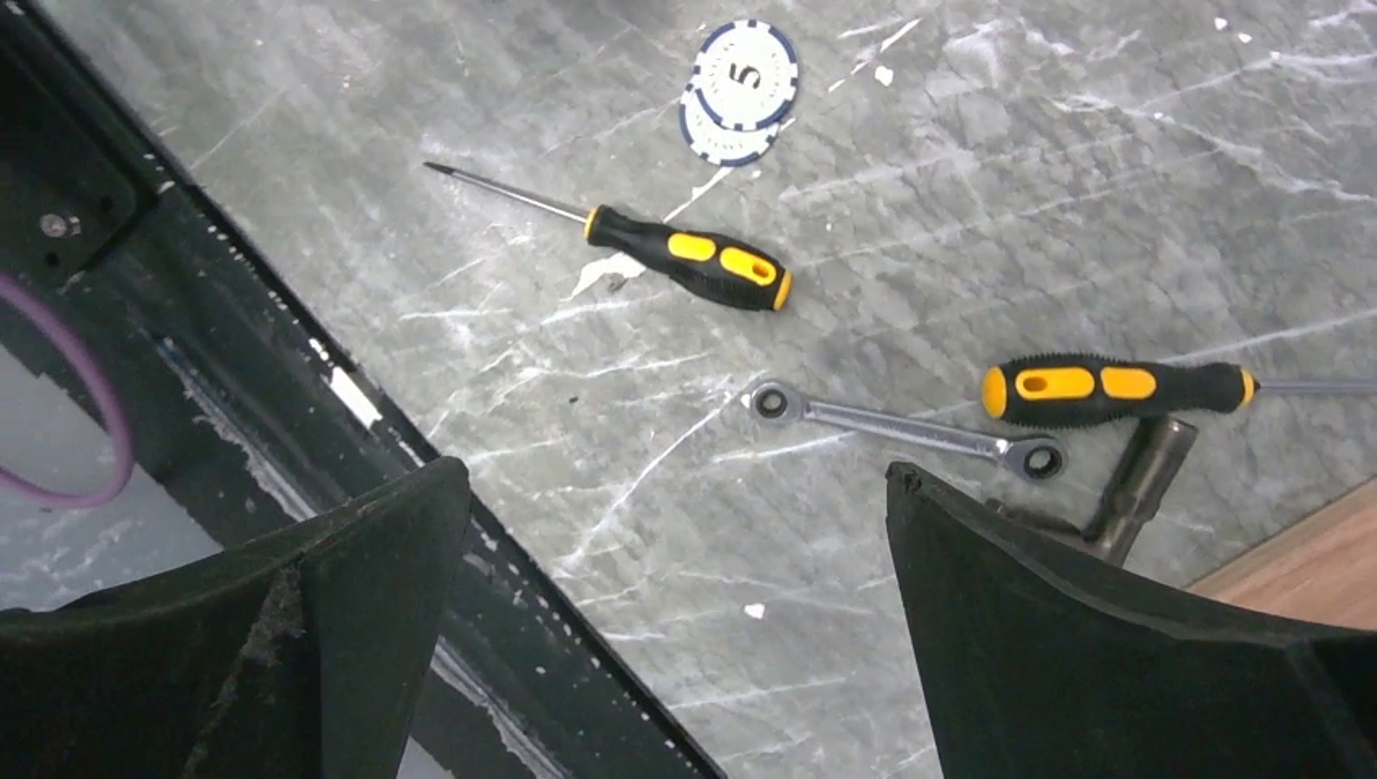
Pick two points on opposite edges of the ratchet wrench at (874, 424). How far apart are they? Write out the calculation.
Actual size ≈ 14.1 cm
Opposite edges: (744, 398), (1064, 464)
Apparent size = √((1064 − 744)² + (464 − 398)²) = 327 px
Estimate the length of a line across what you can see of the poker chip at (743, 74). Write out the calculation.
Actual size ≈ 4.1 cm
Opposite edges: (707, 38), (783, 114)
Apparent size = √((783 − 707)² + (114 − 38)²) = 107 px
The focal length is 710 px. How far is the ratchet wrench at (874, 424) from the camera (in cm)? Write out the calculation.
Distance = focal length × actual size ÷ apparent size = 710 × 14.1 ÷ 327 = 30.6 cm
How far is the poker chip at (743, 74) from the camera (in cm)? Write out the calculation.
Distance = focal length × actual size ÷ apparent size = 710 × 4.1 ÷ 107 = 27.2 cm
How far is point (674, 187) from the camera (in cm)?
29.0
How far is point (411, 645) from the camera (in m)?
0.119
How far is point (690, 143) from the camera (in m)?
0.282
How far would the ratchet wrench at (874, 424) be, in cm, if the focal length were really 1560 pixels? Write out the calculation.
Distance = focal length × actual size ÷ apparent size = 1560 × 14.1 ÷ 327 = 67.3 cm
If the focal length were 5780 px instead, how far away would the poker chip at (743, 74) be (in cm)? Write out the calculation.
Distance = focal length × actual size ÷ apparent size = 5780 × 4.1 ÷ 107 = 221.5 cm
